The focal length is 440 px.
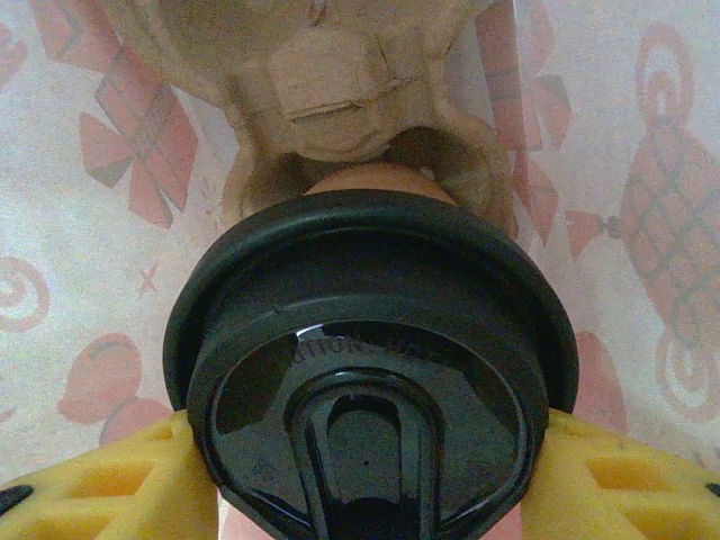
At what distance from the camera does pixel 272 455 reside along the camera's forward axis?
0.267 ft

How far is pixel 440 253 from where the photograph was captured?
8.1 centimetres

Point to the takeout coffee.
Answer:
(370, 370)

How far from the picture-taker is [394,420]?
0.08 meters

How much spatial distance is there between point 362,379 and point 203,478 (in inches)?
1.16

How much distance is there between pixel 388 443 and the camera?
79 mm

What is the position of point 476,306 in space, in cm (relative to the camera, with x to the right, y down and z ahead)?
(1.9, 0.6, 7.3)

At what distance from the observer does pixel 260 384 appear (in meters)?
0.08

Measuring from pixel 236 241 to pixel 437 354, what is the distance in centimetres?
4.0

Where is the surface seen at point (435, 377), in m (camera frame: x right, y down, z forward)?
(0.012, 0.018, 0.074)

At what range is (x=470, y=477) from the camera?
0.272ft

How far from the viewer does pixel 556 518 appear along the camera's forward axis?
6.1 centimetres

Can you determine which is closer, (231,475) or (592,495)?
(592,495)

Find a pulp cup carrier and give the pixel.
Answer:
[339, 90]

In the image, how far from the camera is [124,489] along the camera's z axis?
0.232 feet

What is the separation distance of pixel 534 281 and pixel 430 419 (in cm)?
3.3

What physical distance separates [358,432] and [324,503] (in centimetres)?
2.1
